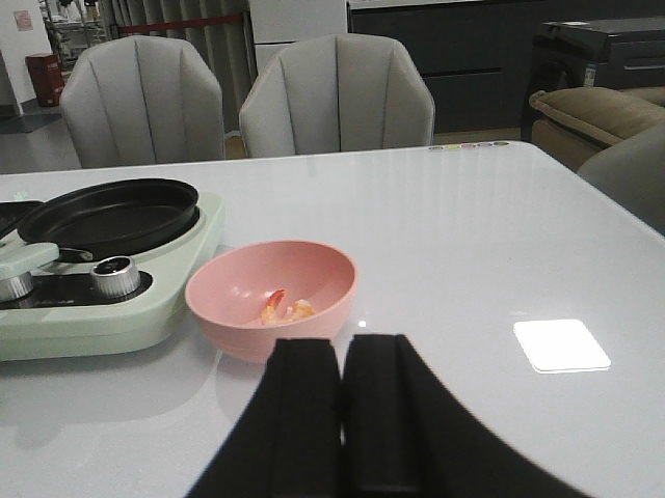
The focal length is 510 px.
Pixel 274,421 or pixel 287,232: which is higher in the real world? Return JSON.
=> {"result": "pixel 274,421"}
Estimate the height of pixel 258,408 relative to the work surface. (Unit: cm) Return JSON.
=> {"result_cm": 19.5}
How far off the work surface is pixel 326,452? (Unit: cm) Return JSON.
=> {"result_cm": 19.5}
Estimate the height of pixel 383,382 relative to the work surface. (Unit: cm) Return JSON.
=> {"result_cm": 19.0}
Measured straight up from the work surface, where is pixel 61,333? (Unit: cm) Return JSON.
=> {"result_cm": 4.9}
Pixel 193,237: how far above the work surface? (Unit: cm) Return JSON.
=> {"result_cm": 6.0}
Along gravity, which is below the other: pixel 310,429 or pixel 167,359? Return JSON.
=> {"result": "pixel 167,359"}
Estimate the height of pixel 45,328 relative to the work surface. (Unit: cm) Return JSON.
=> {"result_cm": 5.4}
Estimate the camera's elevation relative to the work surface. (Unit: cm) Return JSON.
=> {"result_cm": 25.8}
